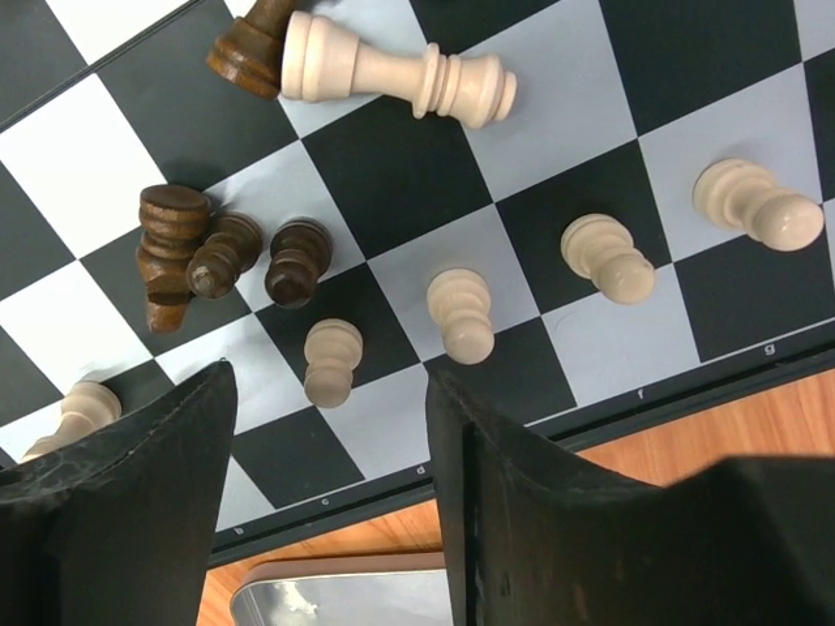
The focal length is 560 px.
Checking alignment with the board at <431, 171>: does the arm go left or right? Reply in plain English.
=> Compared with the jaws, the board at <431, 171> is off to the right.
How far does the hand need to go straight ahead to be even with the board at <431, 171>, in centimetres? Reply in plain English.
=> The gripper's remaining advance to be level with the board at <431, 171> is 3.2 cm.
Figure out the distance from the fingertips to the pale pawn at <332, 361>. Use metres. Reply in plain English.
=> The separation between the fingertips and the pale pawn at <332, 361> measures 0.010 m.
